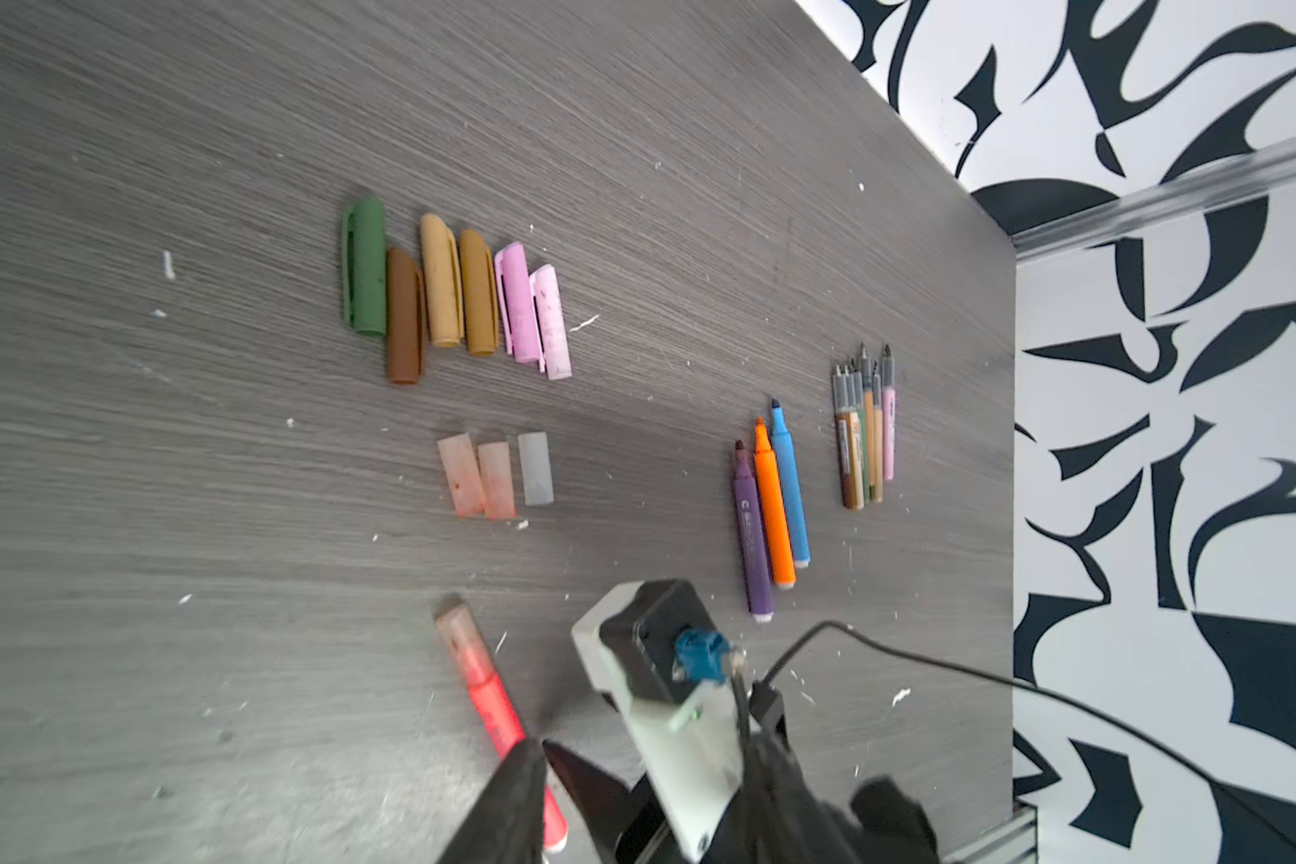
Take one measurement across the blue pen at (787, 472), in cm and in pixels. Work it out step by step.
Actual size ≈ 12.4 cm
Opposite edges: (774, 400), (805, 566)
Apparent size = √((805 - 774)² + (566 - 400)²) = 169 px
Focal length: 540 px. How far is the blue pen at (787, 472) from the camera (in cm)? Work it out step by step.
Depth = focal length × actual size / apparent size = 540 × 12.4 / 169 = 39.6 cm
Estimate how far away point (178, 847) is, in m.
0.205
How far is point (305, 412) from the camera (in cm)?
23.6
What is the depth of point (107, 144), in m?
0.203
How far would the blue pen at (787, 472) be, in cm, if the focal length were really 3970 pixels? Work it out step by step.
Depth = focal length × actual size / apparent size = 3970 × 12.4 / 169 = 291.3 cm
